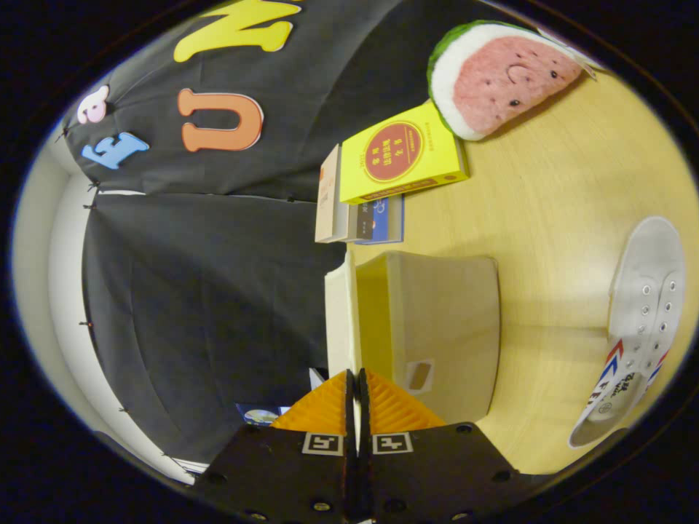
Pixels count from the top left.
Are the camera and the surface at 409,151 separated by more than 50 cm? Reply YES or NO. NO
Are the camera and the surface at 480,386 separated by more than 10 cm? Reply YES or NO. YES
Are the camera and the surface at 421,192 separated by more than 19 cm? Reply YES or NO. YES
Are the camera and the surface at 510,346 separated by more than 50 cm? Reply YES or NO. NO
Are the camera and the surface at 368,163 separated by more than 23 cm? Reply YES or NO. YES
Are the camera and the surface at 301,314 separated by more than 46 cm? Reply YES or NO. YES
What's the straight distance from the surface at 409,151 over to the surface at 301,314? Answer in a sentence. The 3D distance between the surface at 409,151 and the surface at 301,314 comes to 88.8 cm.
